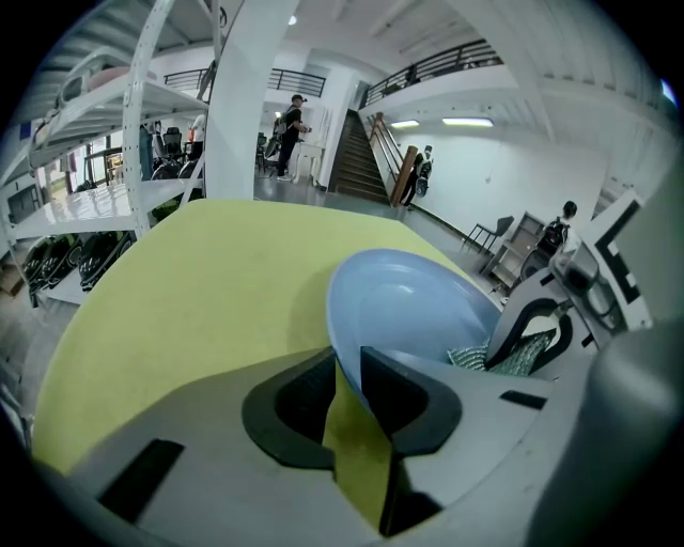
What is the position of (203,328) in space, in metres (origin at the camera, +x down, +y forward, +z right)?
(0.051, 0.111, -0.126)

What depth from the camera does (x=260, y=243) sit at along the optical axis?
231mm

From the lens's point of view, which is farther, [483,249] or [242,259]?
[483,249]

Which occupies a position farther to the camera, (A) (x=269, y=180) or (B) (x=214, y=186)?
(A) (x=269, y=180)

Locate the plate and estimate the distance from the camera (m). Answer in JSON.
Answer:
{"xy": [417, 305], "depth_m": 0.179}

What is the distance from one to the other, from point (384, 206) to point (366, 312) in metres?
3.17

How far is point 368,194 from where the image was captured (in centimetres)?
311.4

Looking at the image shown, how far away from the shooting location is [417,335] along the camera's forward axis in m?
0.15

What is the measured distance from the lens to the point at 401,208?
3.28 meters

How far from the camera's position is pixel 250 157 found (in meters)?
0.73

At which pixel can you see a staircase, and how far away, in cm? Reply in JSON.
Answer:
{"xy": [363, 161], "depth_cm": 343.2}

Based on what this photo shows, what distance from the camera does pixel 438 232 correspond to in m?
2.66

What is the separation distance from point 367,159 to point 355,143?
2.050 feet

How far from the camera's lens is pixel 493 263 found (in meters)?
2.01

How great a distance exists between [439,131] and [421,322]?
5181 millimetres

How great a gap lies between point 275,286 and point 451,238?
3.22 metres

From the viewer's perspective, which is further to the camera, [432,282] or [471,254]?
[471,254]

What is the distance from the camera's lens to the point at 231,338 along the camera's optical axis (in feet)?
0.39

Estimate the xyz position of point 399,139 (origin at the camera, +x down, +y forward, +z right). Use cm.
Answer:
(-432.2, 426.7, 172.9)
